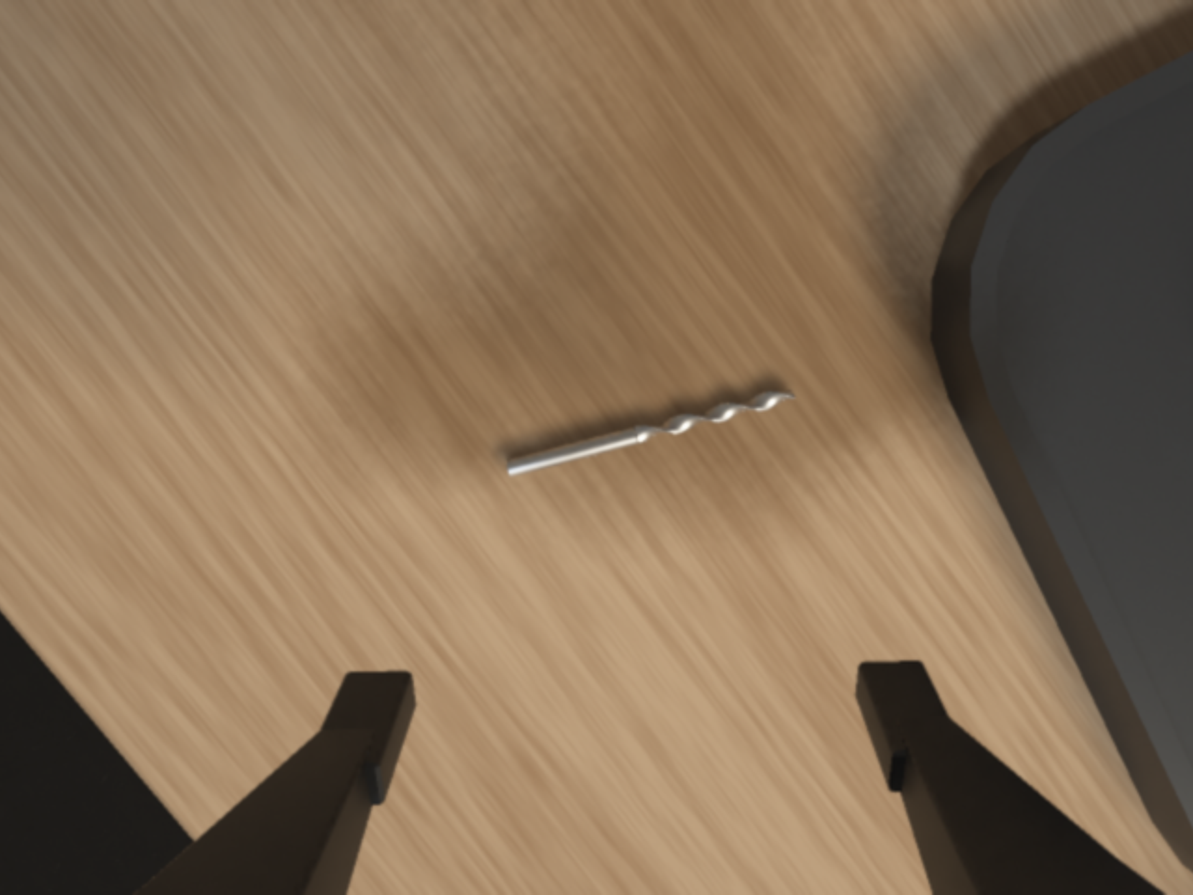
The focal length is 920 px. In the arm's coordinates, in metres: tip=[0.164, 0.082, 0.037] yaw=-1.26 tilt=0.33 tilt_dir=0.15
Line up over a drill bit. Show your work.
Drill bit: pixel (638, 435)
Spot straight below the gripper: (622, 600)
Gap right in the image ≈ 0.004 m
Gap up in the image ≈ 0.033 m
Image right, in the arm's axes = (cos(yaw), sin(yaw)) = (cos(-1.26), sin(-1.26)) = (0.306, -0.952)
Image up, in the arm's axes = (-sin(yaw), cos(yaw)) = (0.952, 0.306)
Move = gap right * image right + gap up * image up = 0.004 * (0.306, -0.952) + 0.033 * (0.952, 0.306) = (0.033, 0.006) m
Target = tip + move = (0.164, 0.082) + (0.033, 0.006) = (0.197, 0.088) m
Length of the move = sqrt(0.033^2 + 0.006^2) = 0.034 m
Lined up before the move (within 0.02 m)? 0.034 >= 0.02, so no
